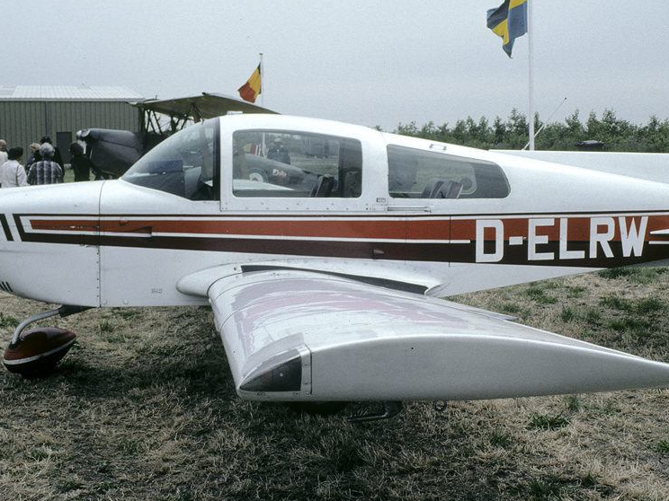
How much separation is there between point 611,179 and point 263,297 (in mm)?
2790

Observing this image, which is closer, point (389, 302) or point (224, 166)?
point (389, 302)

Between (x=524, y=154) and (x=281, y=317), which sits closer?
(x=281, y=317)

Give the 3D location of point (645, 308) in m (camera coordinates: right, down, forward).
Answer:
(3.05, 0.57, 5.93)

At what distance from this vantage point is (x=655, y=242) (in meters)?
4.42

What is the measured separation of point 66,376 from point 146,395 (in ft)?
2.48

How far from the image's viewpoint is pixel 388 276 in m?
4.02

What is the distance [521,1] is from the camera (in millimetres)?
9617

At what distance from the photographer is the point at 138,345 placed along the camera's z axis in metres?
5.35

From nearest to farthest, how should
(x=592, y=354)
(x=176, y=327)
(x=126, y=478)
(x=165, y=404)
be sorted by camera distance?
(x=592, y=354)
(x=126, y=478)
(x=165, y=404)
(x=176, y=327)

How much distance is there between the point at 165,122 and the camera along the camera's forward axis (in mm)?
16198

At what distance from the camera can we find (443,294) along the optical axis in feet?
13.9

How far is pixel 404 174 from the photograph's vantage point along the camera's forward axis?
412cm

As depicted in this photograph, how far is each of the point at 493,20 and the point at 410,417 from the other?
8610mm

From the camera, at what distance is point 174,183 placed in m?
4.14

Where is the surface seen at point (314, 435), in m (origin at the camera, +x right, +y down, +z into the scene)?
(-0.10, 1.02, 3.51)

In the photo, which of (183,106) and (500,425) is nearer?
(500,425)

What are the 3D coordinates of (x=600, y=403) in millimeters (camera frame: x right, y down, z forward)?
(1637, 945, 3751)

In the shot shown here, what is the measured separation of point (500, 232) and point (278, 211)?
1491 mm

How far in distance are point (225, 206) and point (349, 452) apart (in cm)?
171

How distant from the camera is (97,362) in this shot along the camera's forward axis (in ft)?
16.2

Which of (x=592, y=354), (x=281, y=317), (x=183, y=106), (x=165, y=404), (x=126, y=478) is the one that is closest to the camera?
(x=592, y=354)

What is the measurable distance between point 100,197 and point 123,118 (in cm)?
3483
